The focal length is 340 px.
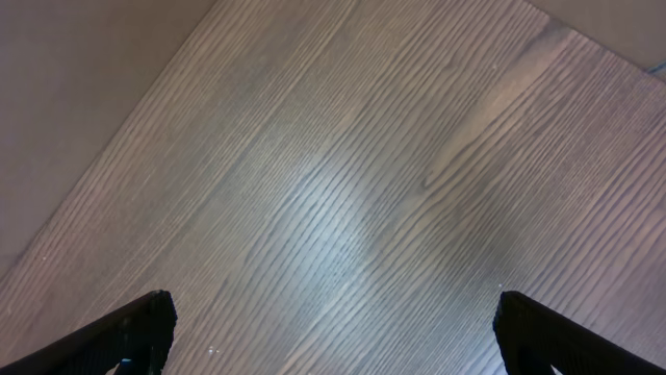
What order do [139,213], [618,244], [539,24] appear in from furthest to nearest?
1. [139,213]
2. [539,24]
3. [618,244]

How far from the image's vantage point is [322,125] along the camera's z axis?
0.430 m

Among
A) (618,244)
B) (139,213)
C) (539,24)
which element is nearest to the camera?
(618,244)

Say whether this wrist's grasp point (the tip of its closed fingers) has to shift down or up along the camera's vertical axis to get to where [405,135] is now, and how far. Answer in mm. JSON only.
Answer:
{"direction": "up", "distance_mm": 96}

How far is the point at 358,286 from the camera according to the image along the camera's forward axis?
406mm

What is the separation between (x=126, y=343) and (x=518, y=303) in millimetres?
93

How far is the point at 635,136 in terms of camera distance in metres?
0.379

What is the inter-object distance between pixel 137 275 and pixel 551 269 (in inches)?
20.10

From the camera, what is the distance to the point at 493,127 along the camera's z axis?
401mm

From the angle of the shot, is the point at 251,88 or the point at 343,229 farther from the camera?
the point at 251,88

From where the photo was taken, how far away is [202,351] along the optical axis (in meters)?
0.425

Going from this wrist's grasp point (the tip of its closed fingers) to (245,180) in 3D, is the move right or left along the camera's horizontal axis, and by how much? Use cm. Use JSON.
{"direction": "left", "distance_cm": 11.0}

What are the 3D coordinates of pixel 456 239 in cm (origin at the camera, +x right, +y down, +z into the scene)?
(14.8, 6.2, 39.6)

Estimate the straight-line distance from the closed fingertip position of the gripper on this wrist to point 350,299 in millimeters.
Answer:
328

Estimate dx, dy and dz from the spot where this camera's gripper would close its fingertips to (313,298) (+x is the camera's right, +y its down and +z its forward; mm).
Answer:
(-20, 102, 317)

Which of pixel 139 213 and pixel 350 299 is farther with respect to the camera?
pixel 139 213

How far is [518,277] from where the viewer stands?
0.382 metres

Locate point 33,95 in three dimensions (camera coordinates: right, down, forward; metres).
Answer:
(-0.311, -0.095, 0.351)

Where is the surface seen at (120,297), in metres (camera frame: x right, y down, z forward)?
(-0.280, 0.148, 0.446)

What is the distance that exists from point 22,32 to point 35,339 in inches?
15.67

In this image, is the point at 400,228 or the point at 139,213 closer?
the point at 400,228

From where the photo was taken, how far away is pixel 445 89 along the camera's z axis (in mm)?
413

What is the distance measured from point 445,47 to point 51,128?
481mm

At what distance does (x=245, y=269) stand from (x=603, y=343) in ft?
1.324

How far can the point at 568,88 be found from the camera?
39.4 centimetres

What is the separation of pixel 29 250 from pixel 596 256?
2.386 ft

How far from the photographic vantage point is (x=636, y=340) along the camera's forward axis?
0.361 metres
